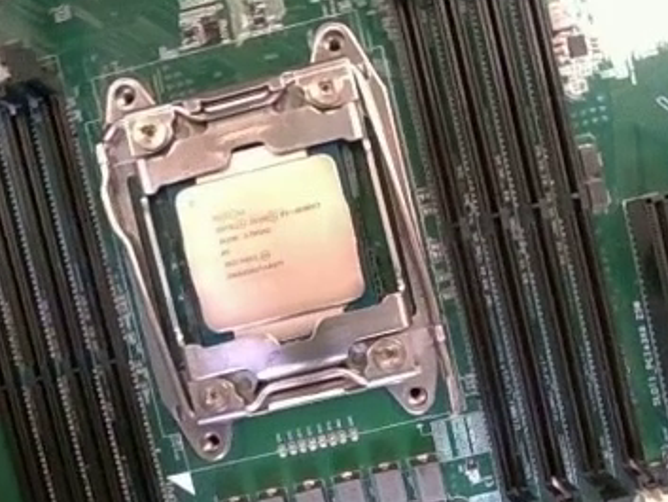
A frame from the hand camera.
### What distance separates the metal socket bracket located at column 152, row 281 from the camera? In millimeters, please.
~194 mm

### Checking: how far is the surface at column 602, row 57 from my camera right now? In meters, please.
~0.201 m

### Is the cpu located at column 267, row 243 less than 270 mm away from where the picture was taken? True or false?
true

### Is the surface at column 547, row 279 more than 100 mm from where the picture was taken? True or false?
true

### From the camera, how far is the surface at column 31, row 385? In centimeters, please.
~19.0 cm

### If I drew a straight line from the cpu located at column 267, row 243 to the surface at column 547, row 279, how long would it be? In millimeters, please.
~72 mm

